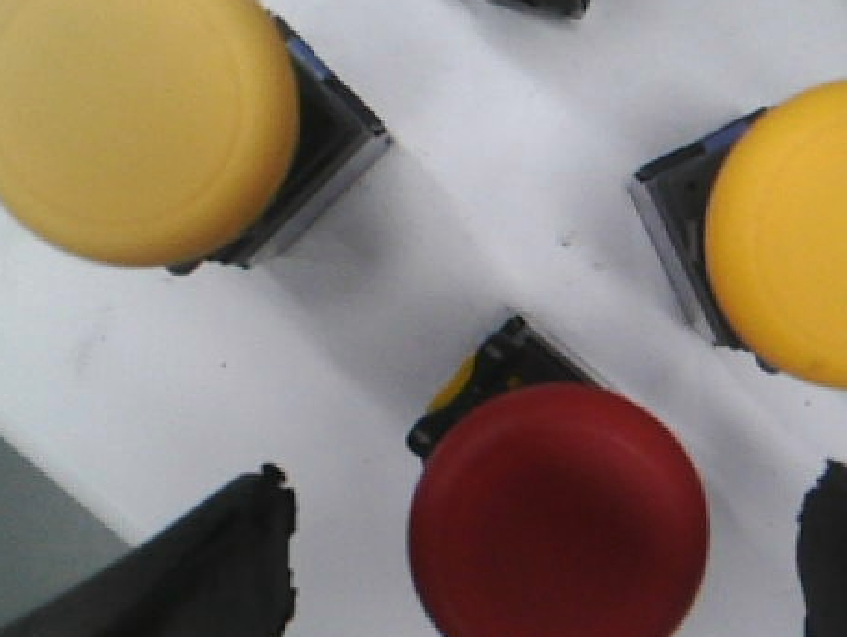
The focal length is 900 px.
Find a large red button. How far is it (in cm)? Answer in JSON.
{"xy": [557, 541], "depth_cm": 11.3}
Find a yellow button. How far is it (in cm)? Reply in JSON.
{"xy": [130, 95], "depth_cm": 10.5}
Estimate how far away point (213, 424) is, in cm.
18.4
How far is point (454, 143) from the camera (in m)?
0.182
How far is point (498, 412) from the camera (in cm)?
11.4
